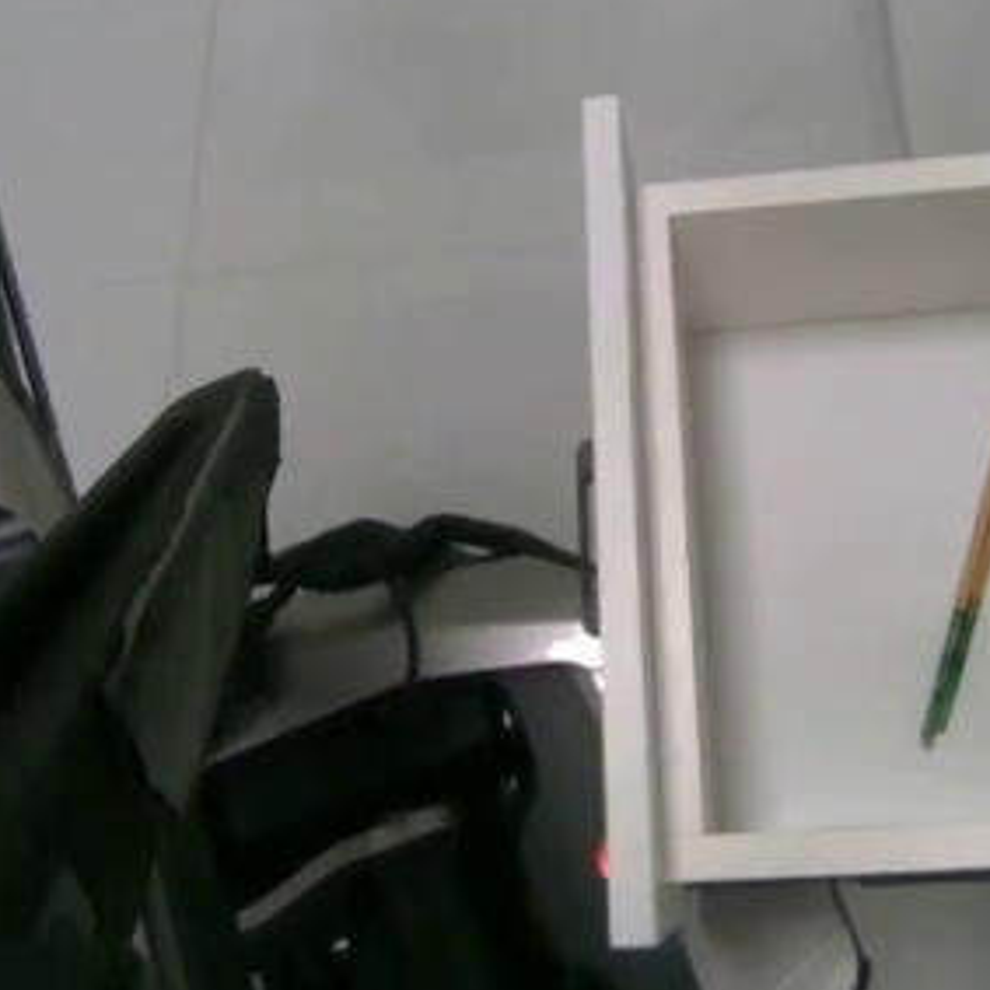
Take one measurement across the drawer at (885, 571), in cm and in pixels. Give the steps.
Physical span ≈ 32.3 cm
Endpoints: (829, 170), (928, 873)
Span in the image = √((928 − 829)² + (873 − 170)²) = 710 px
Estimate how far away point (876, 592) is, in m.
0.633
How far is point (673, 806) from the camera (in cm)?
48.2
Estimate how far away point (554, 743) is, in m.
0.808
